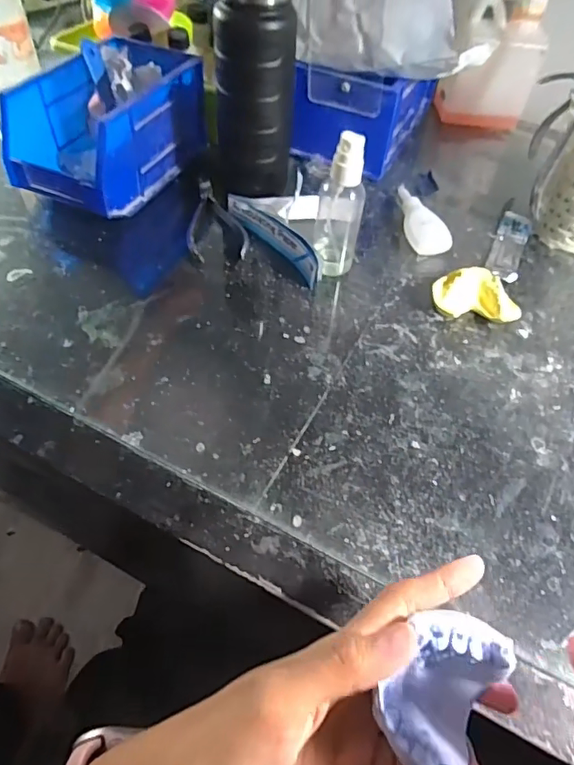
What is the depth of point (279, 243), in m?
0.424
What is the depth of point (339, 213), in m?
0.382
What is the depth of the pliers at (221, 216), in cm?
45.4
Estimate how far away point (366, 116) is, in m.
0.496
